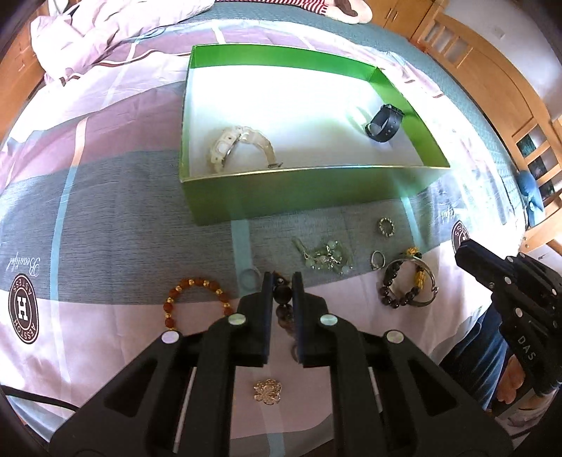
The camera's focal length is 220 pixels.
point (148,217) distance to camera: 16.9 cm
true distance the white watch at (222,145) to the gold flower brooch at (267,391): 20.2 cm
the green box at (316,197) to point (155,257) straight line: 14.7 cm
